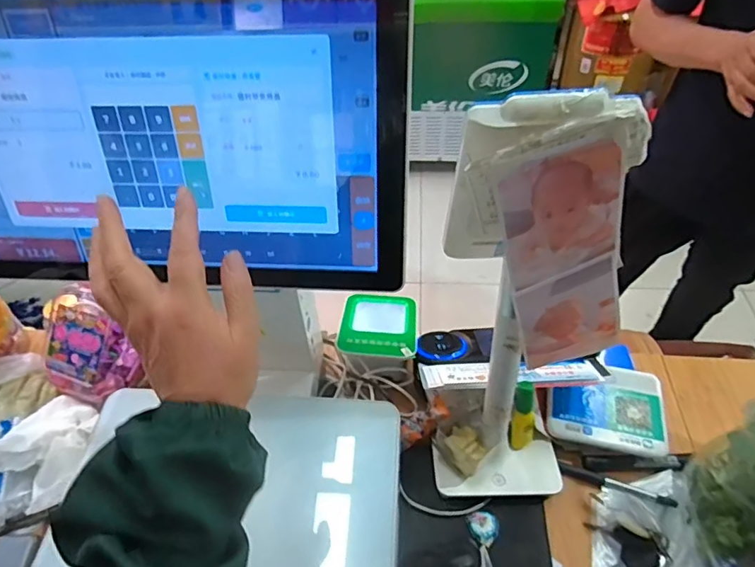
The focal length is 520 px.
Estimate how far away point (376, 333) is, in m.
0.700
